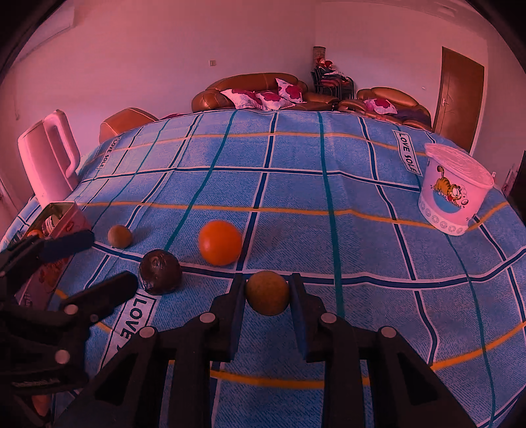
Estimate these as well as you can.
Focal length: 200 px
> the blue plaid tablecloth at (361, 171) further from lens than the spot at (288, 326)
yes
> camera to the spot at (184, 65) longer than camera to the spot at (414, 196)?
yes
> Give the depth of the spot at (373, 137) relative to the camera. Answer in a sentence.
The distance between the lens and the spot at (373, 137) is 10.7 inches.
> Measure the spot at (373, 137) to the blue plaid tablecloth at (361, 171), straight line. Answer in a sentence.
The straight-line distance between the spot at (373, 137) and the blue plaid tablecloth at (361, 171) is 3.2 inches.
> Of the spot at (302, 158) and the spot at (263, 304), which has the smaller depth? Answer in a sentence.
When the spot at (302, 158) and the spot at (263, 304) are compared by distance to the camera, the closer is the spot at (263, 304).
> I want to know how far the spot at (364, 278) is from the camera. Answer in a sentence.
The range from the camera to the spot at (364, 278) is 5.5 inches.
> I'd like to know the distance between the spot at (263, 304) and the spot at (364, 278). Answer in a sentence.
The spot at (263, 304) and the spot at (364, 278) are 3.4 inches apart.
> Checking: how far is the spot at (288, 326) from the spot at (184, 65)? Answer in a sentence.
distance from the spot at (288, 326) to the spot at (184, 65) is roughly 108.4 inches
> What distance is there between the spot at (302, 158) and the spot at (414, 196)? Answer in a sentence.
distance from the spot at (302, 158) to the spot at (414, 196) is roughly 6.8 inches
